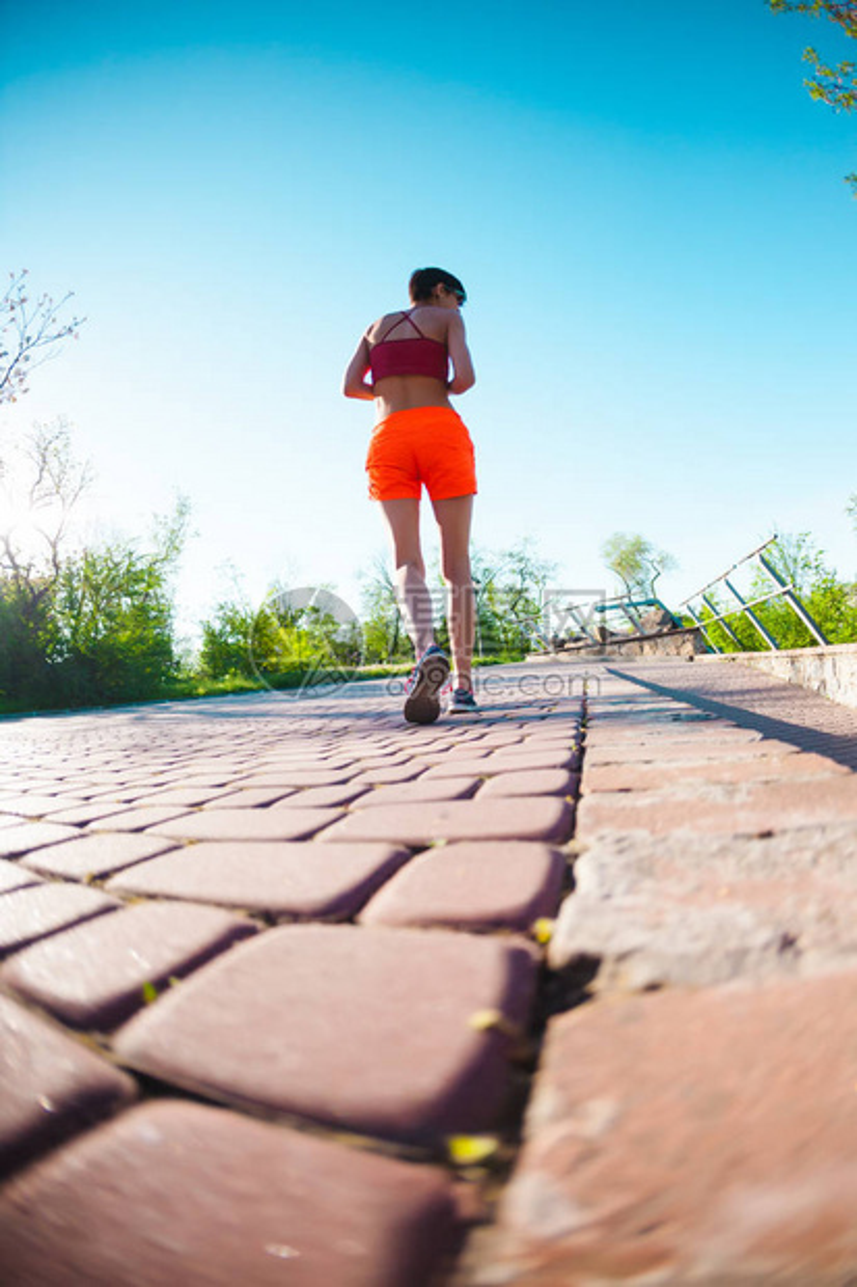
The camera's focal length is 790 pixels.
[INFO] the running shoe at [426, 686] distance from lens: 1.77 metres
